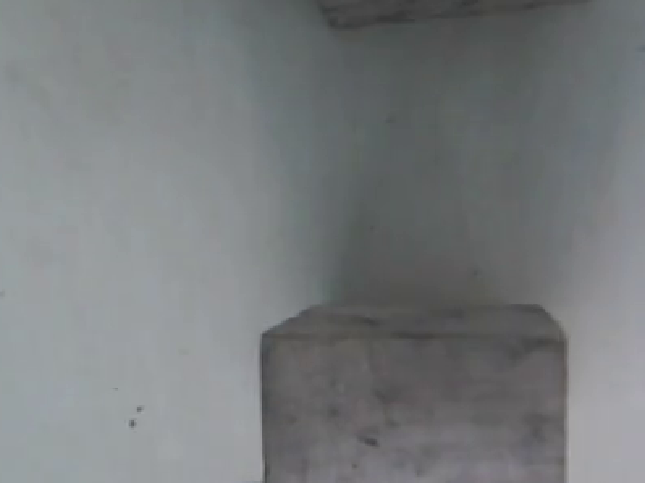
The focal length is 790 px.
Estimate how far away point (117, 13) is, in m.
0.146
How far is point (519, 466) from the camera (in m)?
0.093
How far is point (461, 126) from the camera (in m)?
0.147
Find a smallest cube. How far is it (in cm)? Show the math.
Pixel: (413, 420)
Opposite edges: (265, 463), (564, 463)
Span in pixels = 564 − 265 = 299 px
Real span ≈ 3.5 cm
Distance = focal length × real span ÷ span in pixels = 790 × 3.5 ÷ 299 = 9.2 cm
